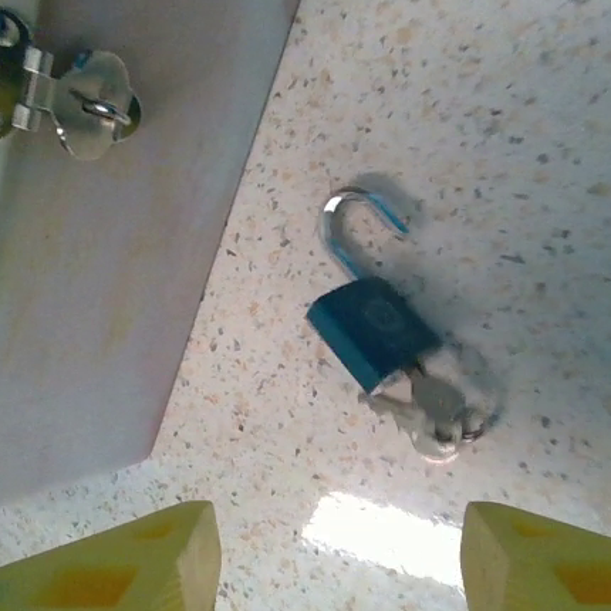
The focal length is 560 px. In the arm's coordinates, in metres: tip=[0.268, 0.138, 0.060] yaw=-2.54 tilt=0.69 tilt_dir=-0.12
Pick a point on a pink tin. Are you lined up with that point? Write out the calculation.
Pink tin: at (90, 233)
Where the gripper would land if lowered straight down: (452, 457)
Error right in the picture ≈ -0.072 m
Error up in the picture ≈ 0.056 m
Picture right, in the arm's axes = (cos(yaw), sin(yaw)) = (cos(-2.54), sin(-2.54)) = (-0.824, -0.566)
Picture up, in the arm's axes = (-sin(yaw), cos(yaw)) = (0.566, -0.824)
Move = error right * picture right + error up * picture up = -0.072 * (-0.824, -0.566) + 0.056 * (0.566, -0.824) = (0.091, -0.005) m
Goal = tip + move = (0.268, 0.138) + (0.091, -0.005) = (0.359, 0.133) m
Distance to move = sqrt(0.091^2 + (-0.005)^2) = 0.091 m
Lined up (within 0.02 m)? 0.091 >= 0.02, so no
